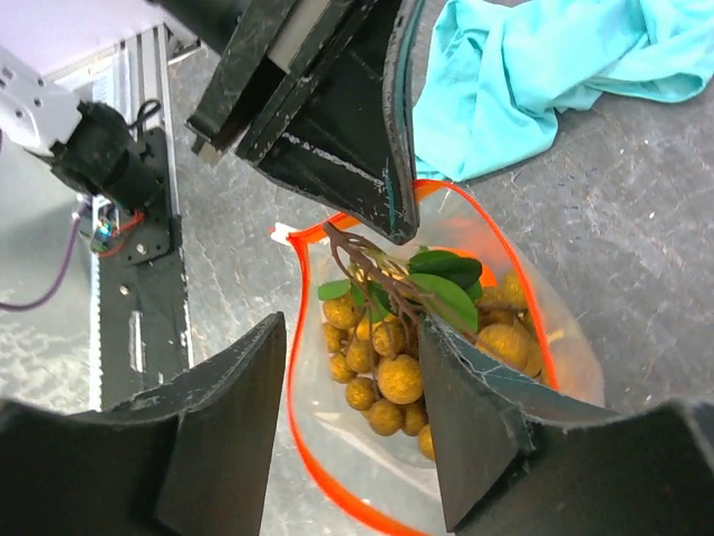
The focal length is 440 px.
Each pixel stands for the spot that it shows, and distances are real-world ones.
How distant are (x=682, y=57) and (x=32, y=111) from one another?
0.60 m

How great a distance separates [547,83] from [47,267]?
0.63 meters

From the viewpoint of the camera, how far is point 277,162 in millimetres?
178

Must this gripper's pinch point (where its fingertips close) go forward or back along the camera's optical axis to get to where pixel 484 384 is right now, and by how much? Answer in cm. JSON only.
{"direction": "back", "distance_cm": 6.4}

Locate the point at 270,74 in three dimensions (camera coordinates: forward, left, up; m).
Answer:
(0.139, 0.028, 0.063)

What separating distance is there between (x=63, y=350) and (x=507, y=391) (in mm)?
573

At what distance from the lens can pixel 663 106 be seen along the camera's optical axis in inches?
16.91

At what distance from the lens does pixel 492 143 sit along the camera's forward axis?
440 mm

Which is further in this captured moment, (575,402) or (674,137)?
(674,137)

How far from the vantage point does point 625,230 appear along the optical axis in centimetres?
39.8

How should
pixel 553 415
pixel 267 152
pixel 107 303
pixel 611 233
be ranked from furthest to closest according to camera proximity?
pixel 107 303, pixel 611 233, pixel 267 152, pixel 553 415

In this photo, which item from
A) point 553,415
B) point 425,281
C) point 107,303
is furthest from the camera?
point 107,303

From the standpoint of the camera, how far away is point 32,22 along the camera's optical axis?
63.1 centimetres

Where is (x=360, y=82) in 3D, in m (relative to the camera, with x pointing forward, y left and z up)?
(0.153, -0.001, 0.066)

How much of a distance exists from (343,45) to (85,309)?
1.707 ft

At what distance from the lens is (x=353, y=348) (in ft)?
0.90

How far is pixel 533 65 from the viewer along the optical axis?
0.41 metres

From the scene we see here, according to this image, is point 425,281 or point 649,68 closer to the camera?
point 425,281

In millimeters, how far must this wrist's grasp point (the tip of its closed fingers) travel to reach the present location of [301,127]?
77

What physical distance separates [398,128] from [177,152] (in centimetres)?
49.9

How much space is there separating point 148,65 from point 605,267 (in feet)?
2.20

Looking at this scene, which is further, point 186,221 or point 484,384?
point 186,221

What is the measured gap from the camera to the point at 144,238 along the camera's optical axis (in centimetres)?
52.6

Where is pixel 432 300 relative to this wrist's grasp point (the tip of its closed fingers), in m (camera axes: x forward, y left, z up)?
(0.058, -0.038, 0.002)

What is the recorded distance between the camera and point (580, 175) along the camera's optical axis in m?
0.43

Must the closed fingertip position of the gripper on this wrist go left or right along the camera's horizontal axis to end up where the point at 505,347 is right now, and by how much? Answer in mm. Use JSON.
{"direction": "right", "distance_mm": 72}

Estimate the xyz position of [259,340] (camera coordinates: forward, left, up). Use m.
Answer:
(0.114, 0.026, -0.019)
